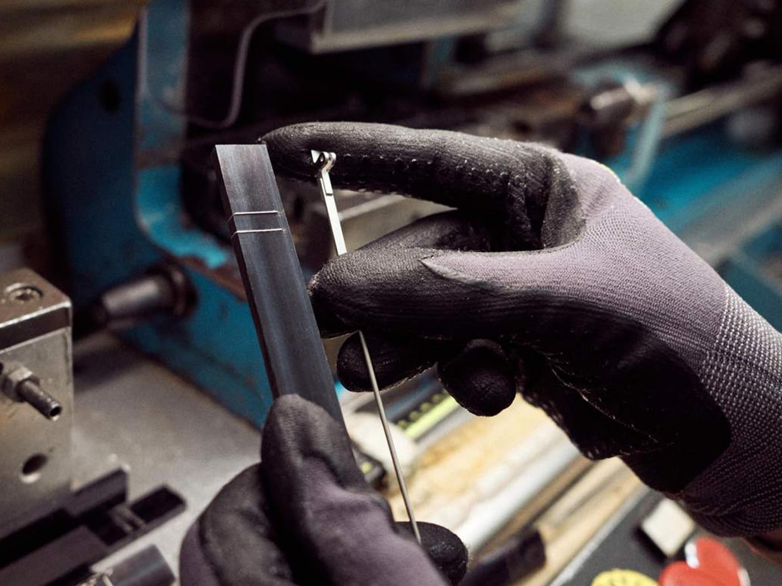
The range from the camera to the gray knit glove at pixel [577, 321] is 28.9 cm.
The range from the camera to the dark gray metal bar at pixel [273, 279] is 27.8 cm.
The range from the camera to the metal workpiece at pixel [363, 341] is 29.7 cm.
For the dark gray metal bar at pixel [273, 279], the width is 1.6 cm.
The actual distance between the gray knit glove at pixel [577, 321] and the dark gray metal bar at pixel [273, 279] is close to 8.7 cm.
